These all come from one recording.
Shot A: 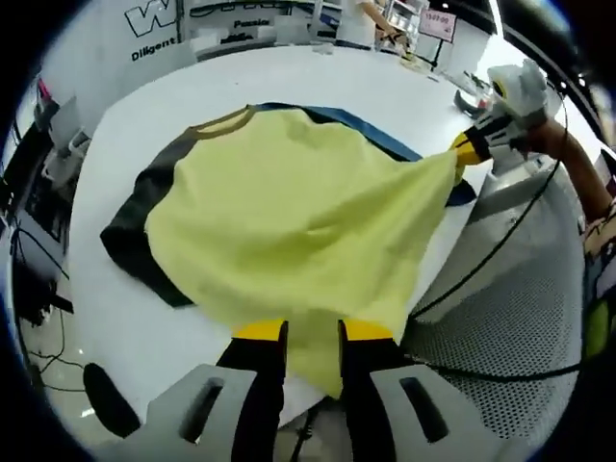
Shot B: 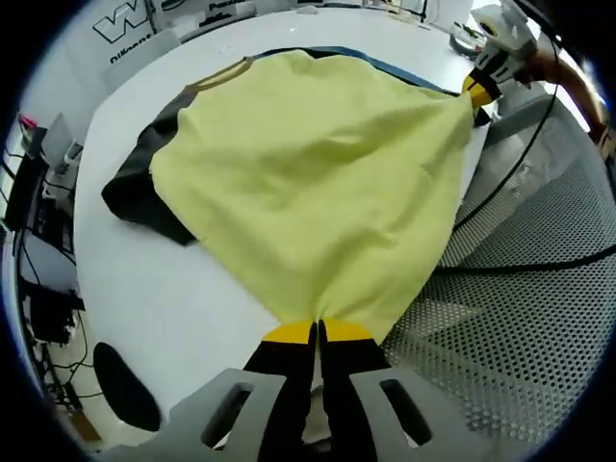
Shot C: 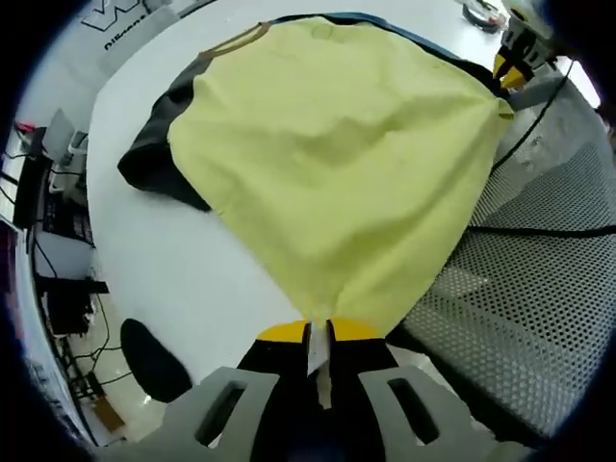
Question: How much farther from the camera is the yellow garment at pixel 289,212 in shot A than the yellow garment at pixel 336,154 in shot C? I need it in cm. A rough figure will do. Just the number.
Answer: 7

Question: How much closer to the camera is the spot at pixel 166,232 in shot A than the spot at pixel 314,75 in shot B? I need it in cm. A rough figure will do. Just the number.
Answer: 6

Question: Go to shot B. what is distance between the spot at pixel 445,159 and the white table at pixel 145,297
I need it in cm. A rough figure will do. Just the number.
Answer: 30

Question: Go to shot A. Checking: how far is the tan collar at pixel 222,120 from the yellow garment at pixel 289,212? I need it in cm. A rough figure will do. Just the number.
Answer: 24

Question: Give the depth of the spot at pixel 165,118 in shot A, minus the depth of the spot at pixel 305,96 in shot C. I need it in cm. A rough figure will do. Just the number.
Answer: 16

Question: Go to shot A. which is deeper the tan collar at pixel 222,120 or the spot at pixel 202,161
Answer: tan collar at pixel 222,120

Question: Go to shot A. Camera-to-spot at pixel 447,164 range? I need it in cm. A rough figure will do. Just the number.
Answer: 21

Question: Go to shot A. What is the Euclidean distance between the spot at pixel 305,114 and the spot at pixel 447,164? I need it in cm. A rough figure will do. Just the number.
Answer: 23

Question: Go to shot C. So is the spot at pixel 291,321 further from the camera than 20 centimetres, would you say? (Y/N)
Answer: N

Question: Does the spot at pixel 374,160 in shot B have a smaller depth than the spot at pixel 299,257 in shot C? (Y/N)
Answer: N

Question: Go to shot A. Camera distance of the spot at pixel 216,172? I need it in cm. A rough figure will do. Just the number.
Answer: 24

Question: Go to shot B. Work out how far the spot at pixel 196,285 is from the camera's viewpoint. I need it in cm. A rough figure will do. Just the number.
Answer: 13

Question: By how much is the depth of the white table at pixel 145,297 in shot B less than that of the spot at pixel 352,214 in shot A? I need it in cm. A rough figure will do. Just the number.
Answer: 7

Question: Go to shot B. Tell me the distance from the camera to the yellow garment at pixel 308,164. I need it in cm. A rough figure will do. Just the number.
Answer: 15

